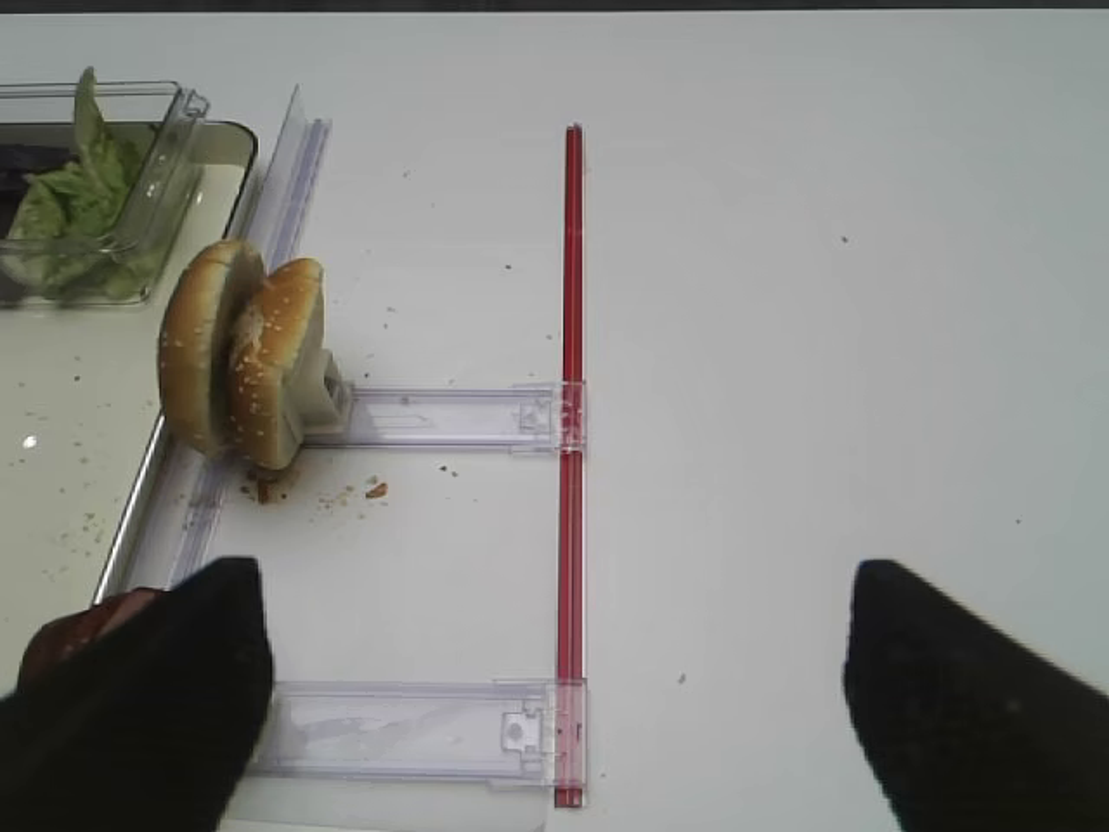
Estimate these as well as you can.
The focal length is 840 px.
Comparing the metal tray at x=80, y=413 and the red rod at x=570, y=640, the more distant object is the metal tray.
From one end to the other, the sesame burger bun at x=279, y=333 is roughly 9 cm.
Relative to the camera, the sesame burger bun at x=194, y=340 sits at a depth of 32 cm.
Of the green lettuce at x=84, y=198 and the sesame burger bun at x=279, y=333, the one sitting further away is the green lettuce.
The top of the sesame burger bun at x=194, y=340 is 10 cm above the table.
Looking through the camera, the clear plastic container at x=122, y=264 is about 45 cm away.
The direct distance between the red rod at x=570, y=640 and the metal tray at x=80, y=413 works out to 26 cm.
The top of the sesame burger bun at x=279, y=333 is 8 cm above the table.
